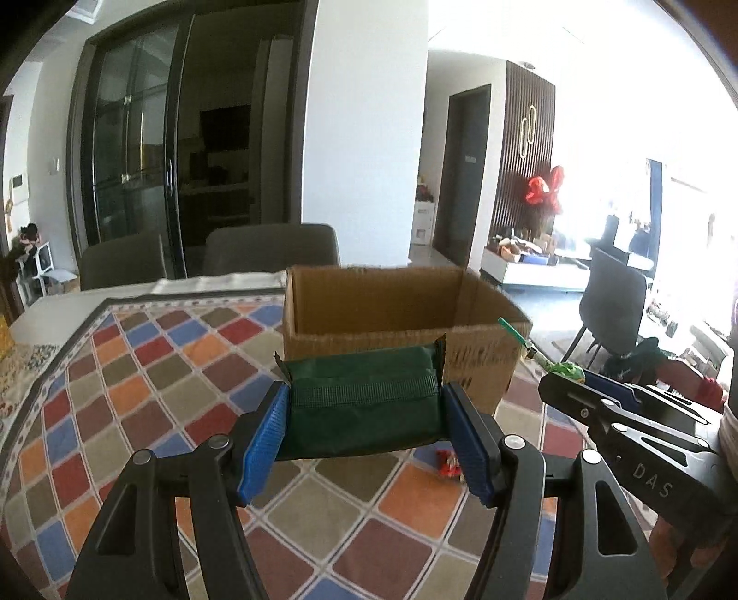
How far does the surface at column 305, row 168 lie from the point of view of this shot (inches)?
It's 48.5 inches away.

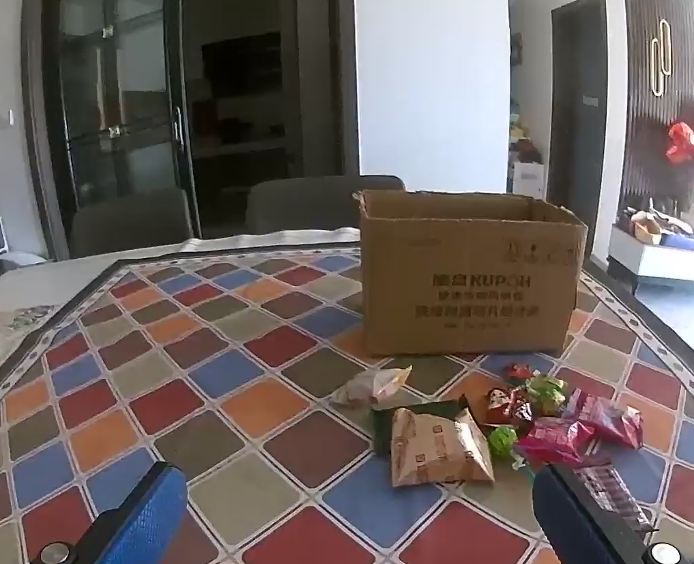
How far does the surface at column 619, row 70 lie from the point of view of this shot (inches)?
It's 81.5 inches away.

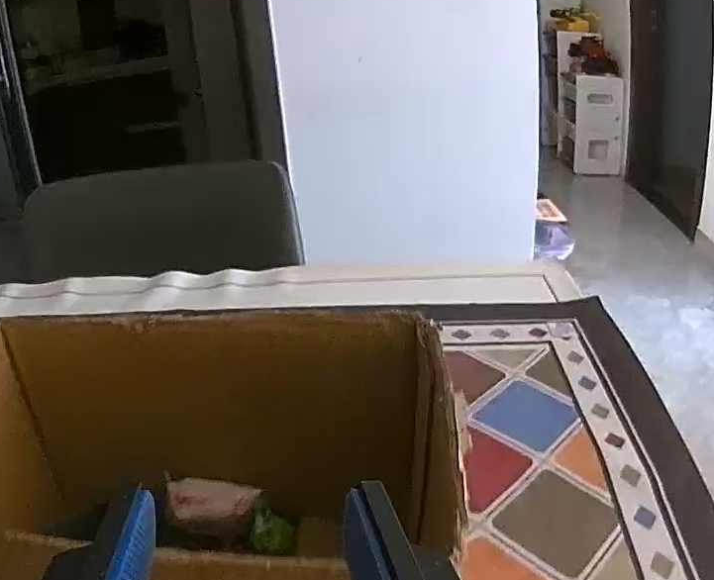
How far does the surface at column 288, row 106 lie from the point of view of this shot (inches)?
It's 53.0 inches away.

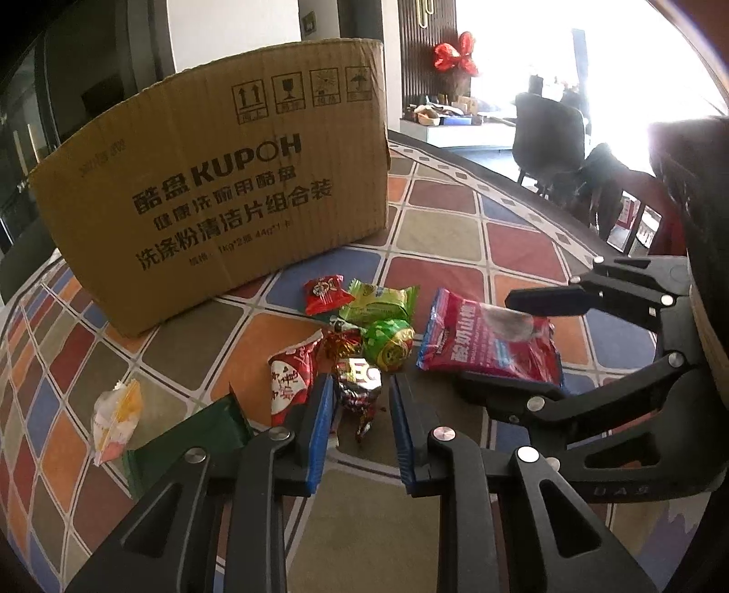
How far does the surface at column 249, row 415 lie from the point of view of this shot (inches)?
It's 5.1 inches away.

